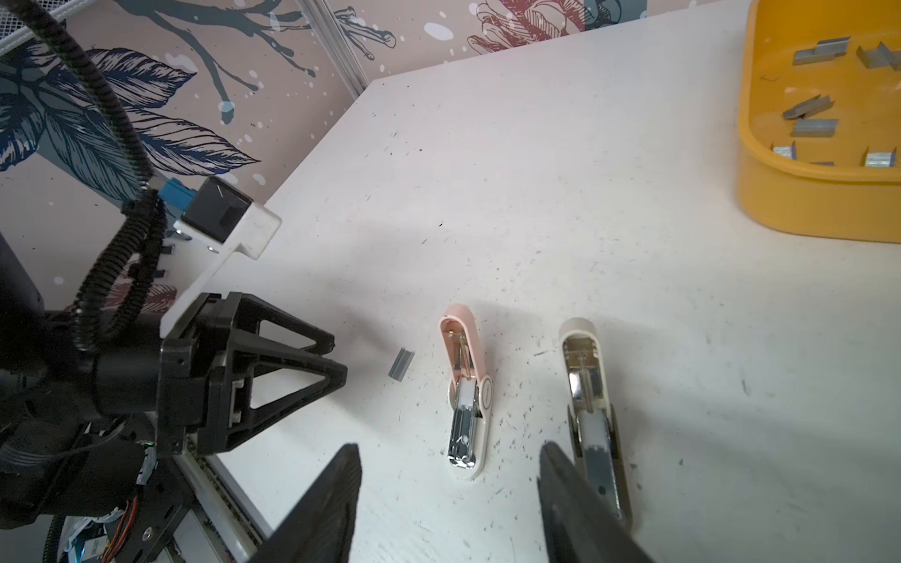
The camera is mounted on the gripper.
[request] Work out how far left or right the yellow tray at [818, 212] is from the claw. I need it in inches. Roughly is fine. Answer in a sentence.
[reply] The lateral offset of the yellow tray at [818, 212] from the gripper fingertips is 9 in right.
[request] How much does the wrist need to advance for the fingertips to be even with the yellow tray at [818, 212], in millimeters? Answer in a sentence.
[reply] Projected onto the approach axis, the distance from the fingertips to the yellow tray at [818, 212] comes to 128 mm.
